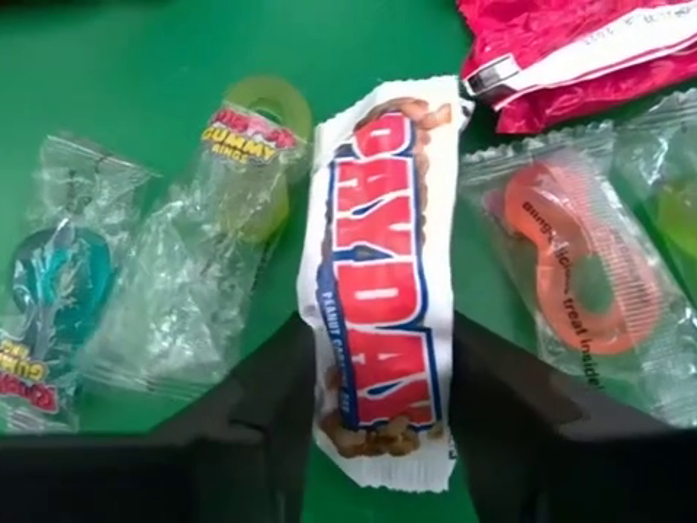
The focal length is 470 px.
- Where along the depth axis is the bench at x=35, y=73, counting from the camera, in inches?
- 5.4 in
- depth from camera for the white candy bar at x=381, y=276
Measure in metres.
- 0.088 m
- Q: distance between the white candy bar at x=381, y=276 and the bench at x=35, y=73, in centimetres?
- 12.8 cm
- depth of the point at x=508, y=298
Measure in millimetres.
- 115 mm
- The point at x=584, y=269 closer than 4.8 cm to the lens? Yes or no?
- No
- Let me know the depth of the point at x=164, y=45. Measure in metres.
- 0.138 m
